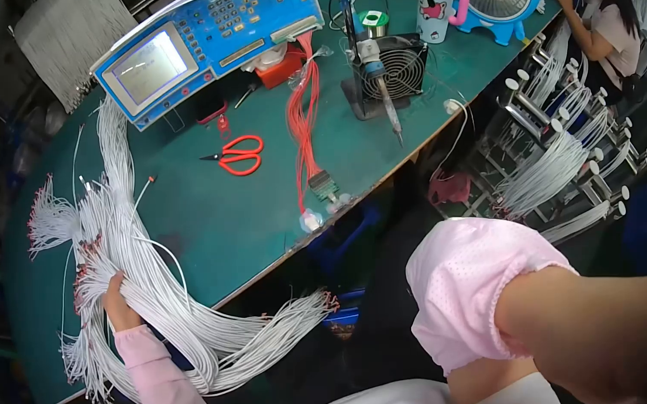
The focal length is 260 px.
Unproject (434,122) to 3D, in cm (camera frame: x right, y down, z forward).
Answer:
(20.1, -14.0, 43.1)

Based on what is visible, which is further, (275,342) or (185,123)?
(185,123)

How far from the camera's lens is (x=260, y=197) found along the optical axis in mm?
423

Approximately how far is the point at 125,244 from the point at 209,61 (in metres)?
0.368

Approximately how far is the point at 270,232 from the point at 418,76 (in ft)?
1.194

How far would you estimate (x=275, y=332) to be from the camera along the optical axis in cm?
46.3

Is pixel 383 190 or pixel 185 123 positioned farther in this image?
pixel 383 190

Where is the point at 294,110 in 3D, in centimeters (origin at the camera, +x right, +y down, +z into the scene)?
(-5.1, -16.0, 44.2)

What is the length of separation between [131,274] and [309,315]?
0.375 meters

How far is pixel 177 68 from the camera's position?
1.206ft

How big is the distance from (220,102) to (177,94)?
111mm

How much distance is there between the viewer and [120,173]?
0.454m

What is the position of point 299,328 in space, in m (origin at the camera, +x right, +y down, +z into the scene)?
(-0.049, 0.265, 0.503)

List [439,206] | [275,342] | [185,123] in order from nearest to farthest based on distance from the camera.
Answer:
[275,342]
[185,123]
[439,206]

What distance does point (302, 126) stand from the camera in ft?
1.453

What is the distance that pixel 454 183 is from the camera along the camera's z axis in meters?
1.073

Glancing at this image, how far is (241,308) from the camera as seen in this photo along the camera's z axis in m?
0.567

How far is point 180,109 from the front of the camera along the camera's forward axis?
497 millimetres

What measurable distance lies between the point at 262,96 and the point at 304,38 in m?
0.165

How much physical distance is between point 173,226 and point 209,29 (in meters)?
0.356

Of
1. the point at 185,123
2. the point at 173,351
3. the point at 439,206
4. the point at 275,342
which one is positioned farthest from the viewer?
the point at 439,206

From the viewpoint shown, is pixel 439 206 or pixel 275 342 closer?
pixel 275 342

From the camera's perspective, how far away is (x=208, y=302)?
1.239 ft
